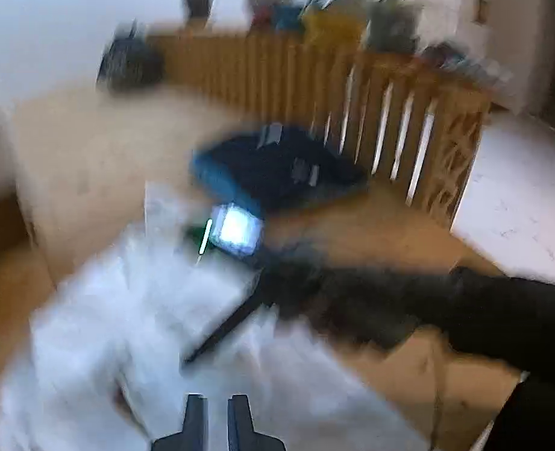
[request] I want to know how far the surface at (328, 283) is from the camera. Give it in metres.
[reply] 0.305
[request] the depth at the surface at (393, 386) in metres?
[reply] 0.390
[request] Check whether the surface at (84, 32) lies at a greater depth than the surface at (35, 226).
[reply] yep
